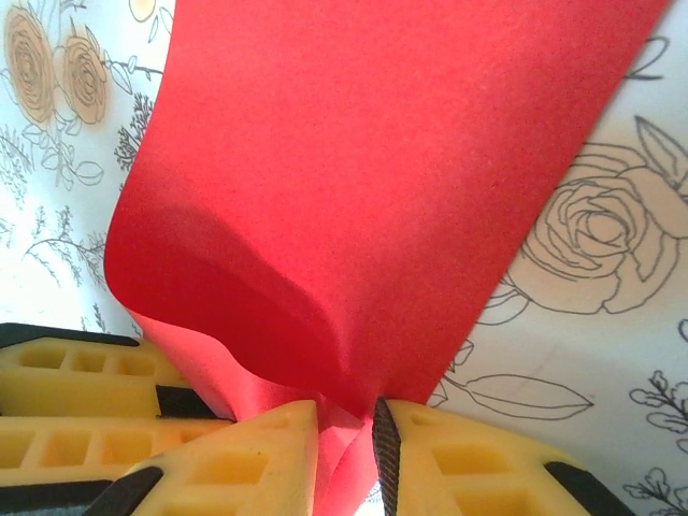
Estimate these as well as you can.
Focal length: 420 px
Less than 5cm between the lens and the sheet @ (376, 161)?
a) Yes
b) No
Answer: b)
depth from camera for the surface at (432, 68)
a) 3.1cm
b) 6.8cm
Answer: b)
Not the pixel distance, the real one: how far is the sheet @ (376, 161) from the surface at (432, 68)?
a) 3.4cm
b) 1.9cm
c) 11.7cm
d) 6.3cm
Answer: b)
